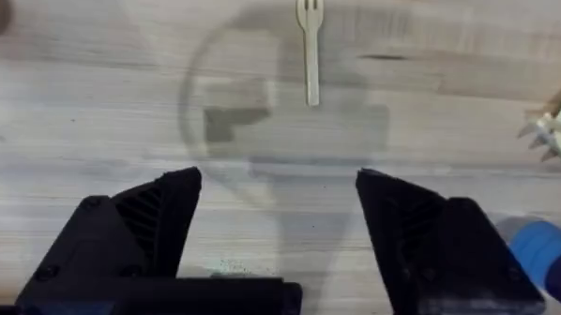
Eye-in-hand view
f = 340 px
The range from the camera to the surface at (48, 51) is 31.0 cm.
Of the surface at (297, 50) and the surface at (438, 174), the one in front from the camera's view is the surface at (297, 50).
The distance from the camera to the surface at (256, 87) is 34.5 cm.
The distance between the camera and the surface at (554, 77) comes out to 38.5 cm.
